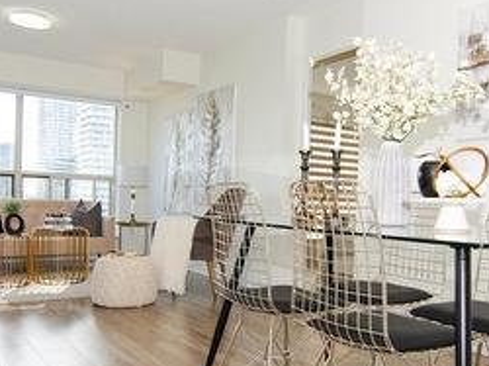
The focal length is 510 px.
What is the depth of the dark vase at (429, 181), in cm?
224.8
